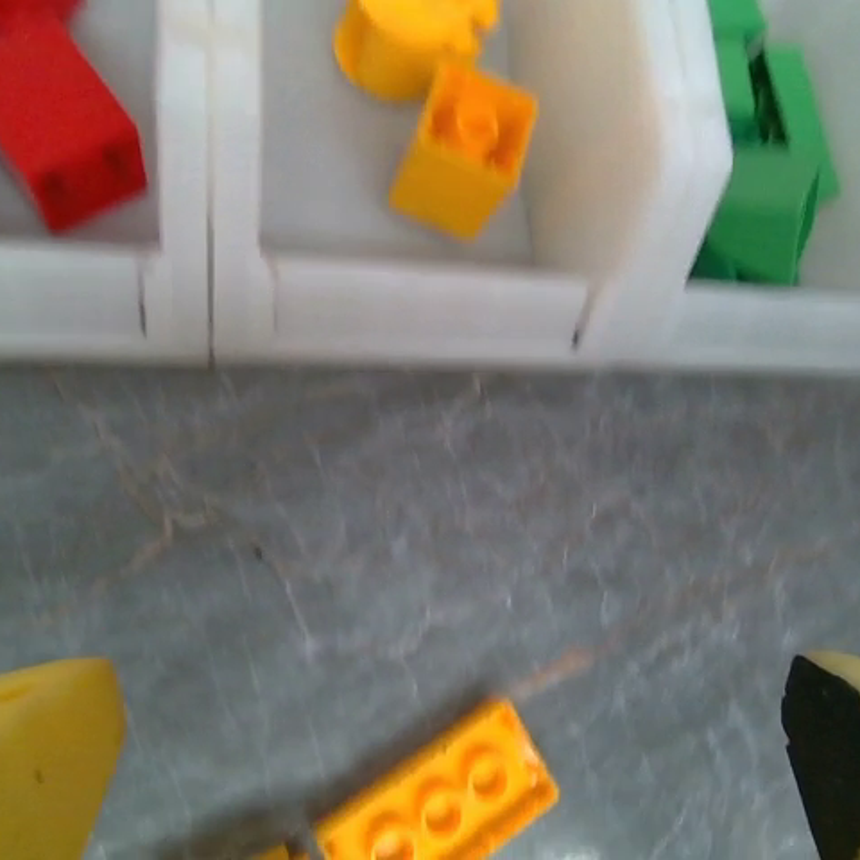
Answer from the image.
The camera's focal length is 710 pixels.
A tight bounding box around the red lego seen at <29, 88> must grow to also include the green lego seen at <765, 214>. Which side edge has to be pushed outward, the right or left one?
right
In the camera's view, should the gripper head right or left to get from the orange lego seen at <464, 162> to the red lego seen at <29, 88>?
left
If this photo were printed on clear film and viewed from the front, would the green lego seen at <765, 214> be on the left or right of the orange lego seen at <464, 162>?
right
